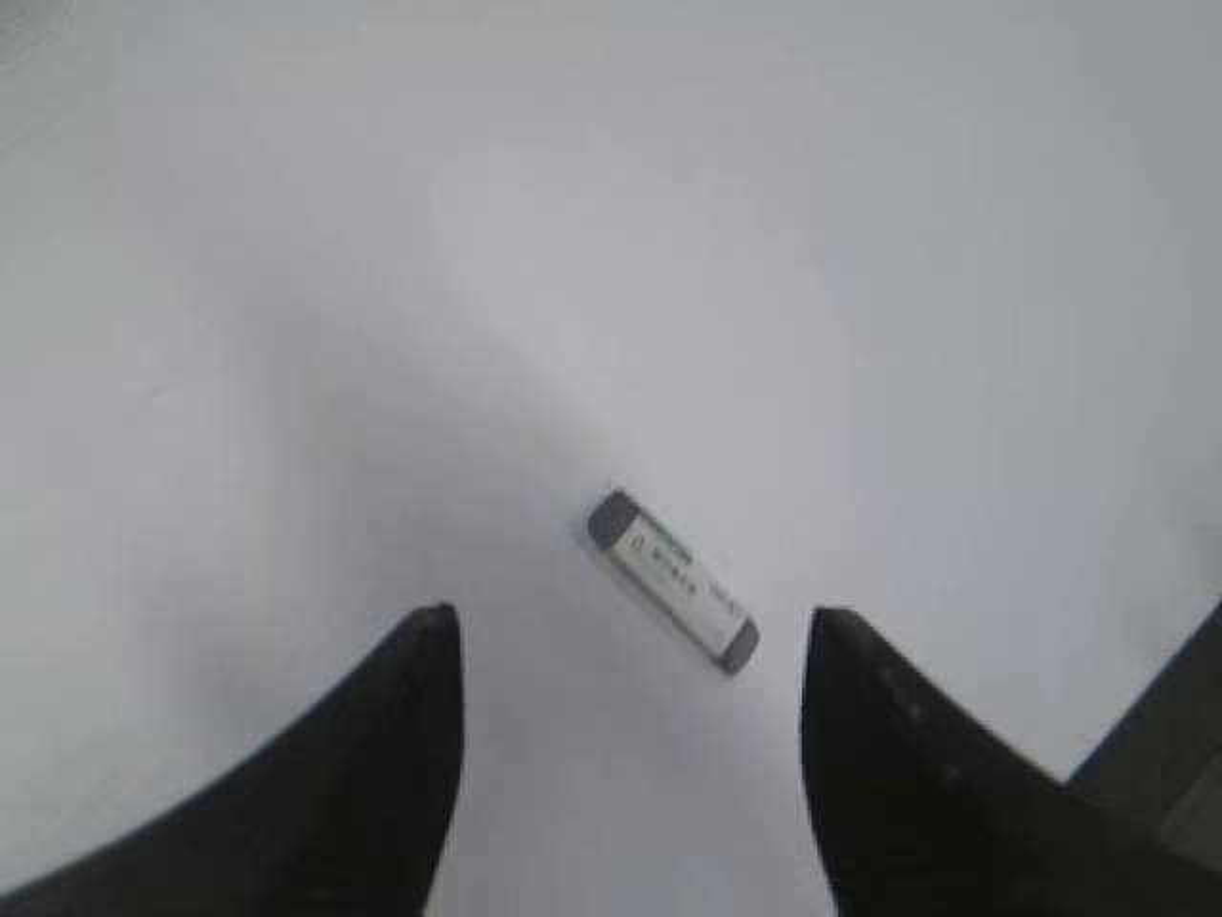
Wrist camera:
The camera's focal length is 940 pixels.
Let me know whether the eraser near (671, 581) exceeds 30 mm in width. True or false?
false
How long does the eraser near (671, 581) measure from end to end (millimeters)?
65 mm
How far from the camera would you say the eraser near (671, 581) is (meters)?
0.27 m
